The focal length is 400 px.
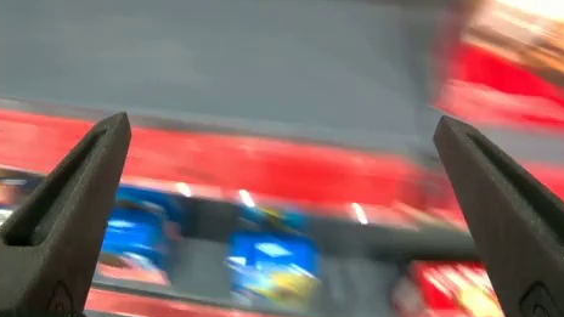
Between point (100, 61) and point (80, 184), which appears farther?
point (100, 61)

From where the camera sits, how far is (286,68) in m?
0.255

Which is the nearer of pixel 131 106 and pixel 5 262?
pixel 5 262

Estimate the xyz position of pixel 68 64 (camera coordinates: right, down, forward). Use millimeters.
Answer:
(-143, -63, 253)

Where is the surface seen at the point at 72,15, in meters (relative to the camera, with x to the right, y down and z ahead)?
(-0.158, -0.108, 0.282)

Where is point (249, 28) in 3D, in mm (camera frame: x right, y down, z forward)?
(-23, -93, 277)

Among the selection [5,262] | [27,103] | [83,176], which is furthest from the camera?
[27,103]

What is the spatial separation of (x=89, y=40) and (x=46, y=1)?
0.217ft

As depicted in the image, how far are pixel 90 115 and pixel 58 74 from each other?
47 millimetres

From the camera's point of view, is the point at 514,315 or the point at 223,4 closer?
the point at 514,315

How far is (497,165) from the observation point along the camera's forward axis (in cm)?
10.3

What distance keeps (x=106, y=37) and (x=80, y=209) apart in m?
0.224

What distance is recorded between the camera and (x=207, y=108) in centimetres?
23.2

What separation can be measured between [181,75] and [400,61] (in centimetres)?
14.4

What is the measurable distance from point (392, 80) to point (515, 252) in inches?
7.06

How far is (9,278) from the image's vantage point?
0.065 meters

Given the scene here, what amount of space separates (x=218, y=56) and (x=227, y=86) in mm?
30

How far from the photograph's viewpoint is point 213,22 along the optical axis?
0.281m

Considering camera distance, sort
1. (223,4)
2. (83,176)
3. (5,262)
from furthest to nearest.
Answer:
(223,4) > (83,176) > (5,262)

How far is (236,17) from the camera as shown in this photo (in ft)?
0.932

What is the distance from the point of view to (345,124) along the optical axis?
0.750 feet

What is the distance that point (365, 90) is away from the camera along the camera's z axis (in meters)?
0.247

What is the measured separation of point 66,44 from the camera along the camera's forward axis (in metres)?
0.264
